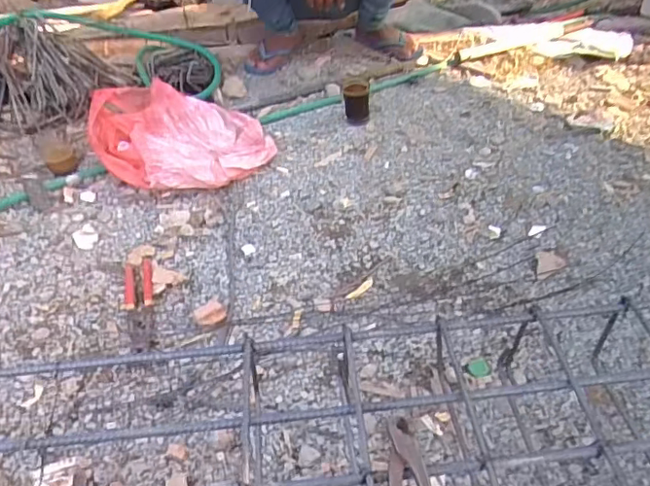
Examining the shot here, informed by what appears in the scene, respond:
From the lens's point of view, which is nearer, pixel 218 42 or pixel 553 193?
pixel 553 193

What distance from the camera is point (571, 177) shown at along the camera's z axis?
1.10 metres

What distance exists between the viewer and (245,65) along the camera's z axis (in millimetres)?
1622

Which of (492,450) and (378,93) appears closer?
(492,450)

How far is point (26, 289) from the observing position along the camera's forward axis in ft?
3.23

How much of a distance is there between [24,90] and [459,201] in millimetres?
1112

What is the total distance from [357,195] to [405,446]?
26.52 inches

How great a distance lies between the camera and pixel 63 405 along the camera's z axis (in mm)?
802

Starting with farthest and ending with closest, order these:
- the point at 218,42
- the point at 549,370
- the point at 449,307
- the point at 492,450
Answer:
1. the point at 218,42
2. the point at 449,307
3. the point at 549,370
4. the point at 492,450

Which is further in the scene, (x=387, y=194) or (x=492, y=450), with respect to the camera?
(x=387, y=194)

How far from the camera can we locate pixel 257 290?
3.124 feet

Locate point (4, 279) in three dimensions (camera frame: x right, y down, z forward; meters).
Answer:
(-0.586, 0.067, 1.007)

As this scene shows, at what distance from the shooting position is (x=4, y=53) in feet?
4.56

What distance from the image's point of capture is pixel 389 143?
1244 mm

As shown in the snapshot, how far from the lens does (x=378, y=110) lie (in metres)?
1.37

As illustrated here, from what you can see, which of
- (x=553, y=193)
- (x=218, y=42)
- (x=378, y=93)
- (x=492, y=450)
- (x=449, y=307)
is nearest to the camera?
(x=492, y=450)

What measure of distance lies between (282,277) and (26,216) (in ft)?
1.90

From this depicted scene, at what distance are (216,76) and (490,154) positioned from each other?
73.9 centimetres

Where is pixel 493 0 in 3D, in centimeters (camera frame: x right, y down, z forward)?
(59.4, -85.4, 193.7)

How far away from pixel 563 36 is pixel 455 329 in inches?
41.70

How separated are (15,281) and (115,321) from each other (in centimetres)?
23.9

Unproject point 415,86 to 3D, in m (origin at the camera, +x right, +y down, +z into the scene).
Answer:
(0.234, -0.409, 1.434)

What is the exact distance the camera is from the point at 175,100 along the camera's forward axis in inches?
49.01
